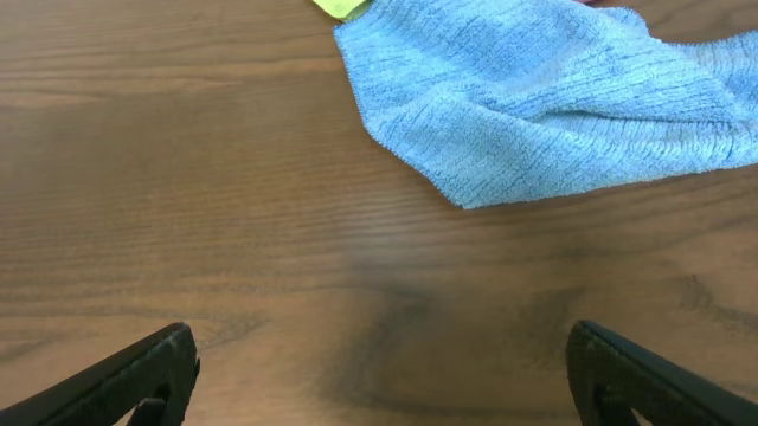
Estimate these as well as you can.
(1) from the fingertips, is the blue cloth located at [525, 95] under 30 cm away
True or false?
Solution: true
